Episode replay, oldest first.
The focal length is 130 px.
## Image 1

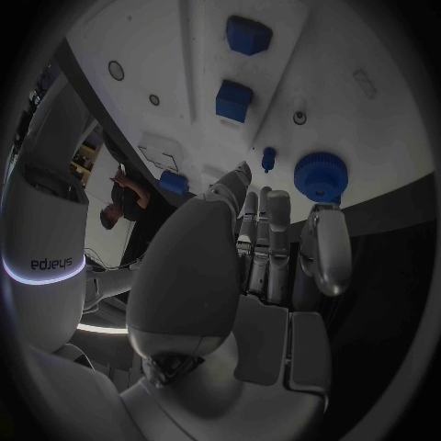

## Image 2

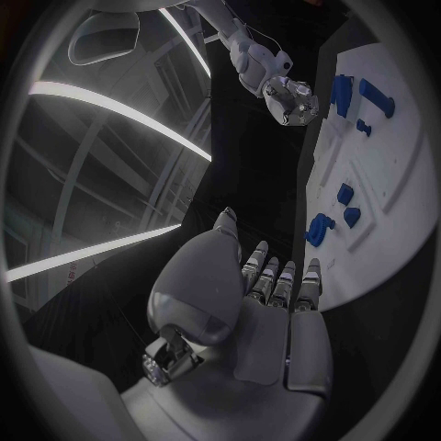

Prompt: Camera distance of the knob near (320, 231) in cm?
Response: The knob near (320, 231) sits 17.4 cm from the camera.

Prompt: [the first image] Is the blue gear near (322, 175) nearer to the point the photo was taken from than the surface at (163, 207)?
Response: yes

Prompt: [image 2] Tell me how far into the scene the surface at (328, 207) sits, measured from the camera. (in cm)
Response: The camera sees the surface at (328, 207) at a depth of 17.5 cm.

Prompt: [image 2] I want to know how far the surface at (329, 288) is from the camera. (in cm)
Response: Relative to the camera, the surface at (329, 288) sits at a depth of 12.2 cm.

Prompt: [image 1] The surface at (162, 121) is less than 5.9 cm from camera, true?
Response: no

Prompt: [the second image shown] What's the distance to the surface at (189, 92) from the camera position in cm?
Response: The z-distance from the camera to the surface at (189, 92) is 220.6 cm.

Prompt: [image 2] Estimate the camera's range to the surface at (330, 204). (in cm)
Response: From where the picture was taken, the surface at (330, 204) is about 17.1 cm away.

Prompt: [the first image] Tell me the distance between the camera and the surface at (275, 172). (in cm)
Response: The surface at (275, 172) has a depth from the camera of 13.1 cm.

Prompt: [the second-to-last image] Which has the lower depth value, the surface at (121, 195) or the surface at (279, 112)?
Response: Comparing how far the surface at (121, 195) and the surface at (279, 112) are from the camera, the nearer is the surface at (279, 112).

